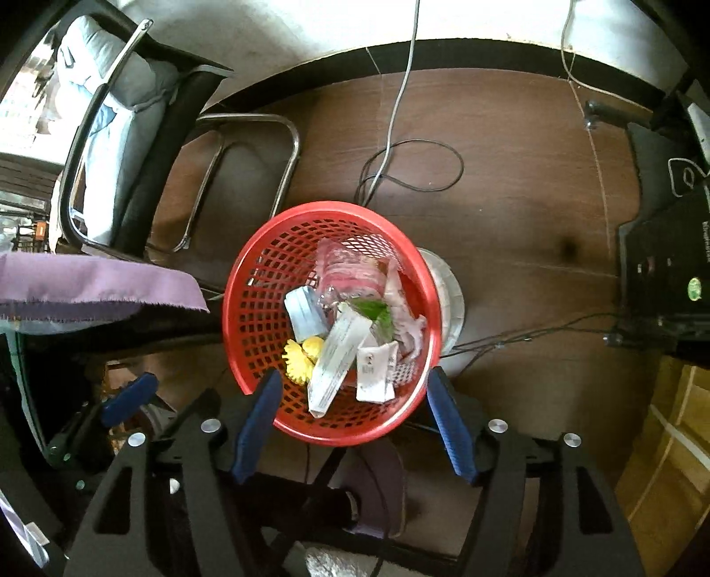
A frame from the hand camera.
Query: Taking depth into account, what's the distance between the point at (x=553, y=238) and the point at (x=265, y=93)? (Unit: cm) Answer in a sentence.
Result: They're about 100.7 centimetres apart.
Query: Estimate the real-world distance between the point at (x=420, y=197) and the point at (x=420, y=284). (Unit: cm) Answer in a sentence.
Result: It's about 48.5 centimetres.
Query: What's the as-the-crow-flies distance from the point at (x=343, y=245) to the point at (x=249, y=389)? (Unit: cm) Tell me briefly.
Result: Approximately 17.3 centimetres.
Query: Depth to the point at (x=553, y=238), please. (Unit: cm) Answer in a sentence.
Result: It's 48.2 centimetres away.
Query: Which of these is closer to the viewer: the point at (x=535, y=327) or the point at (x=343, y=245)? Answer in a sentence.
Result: The point at (x=343, y=245) is nearer.
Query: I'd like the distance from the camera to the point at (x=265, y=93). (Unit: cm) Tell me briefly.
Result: Maybe 72.9 centimetres.
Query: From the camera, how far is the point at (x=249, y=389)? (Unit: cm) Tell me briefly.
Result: Looks like 24.5 centimetres.
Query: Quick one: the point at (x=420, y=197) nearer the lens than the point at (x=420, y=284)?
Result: No
